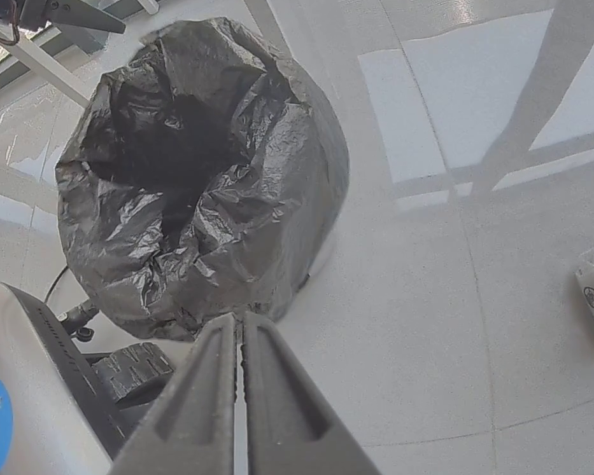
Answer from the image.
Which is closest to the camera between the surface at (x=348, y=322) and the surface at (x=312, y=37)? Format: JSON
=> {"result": "surface at (x=348, y=322)"}
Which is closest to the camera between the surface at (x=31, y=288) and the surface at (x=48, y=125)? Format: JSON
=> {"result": "surface at (x=31, y=288)"}
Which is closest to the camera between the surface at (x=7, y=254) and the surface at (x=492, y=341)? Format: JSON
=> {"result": "surface at (x=492, y=341)"}
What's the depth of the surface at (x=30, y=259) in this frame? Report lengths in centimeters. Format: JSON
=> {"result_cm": 56.6}
